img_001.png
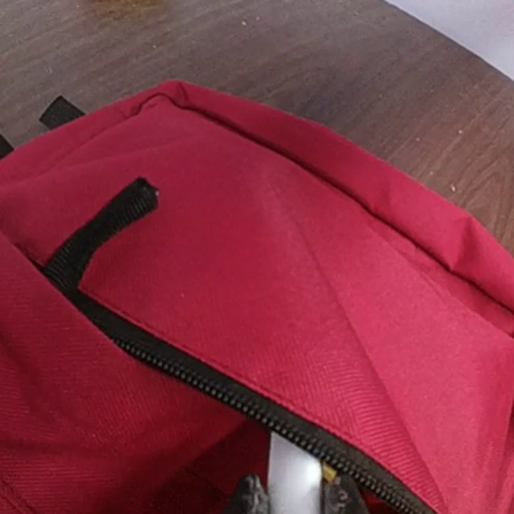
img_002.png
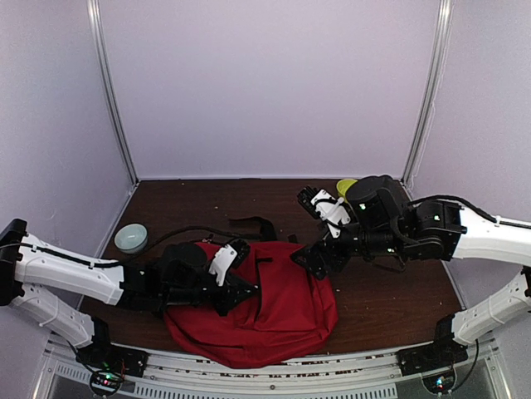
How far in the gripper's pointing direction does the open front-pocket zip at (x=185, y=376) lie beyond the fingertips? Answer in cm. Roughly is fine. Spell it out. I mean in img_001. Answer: two centimetres
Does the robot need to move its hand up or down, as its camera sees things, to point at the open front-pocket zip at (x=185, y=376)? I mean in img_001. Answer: up
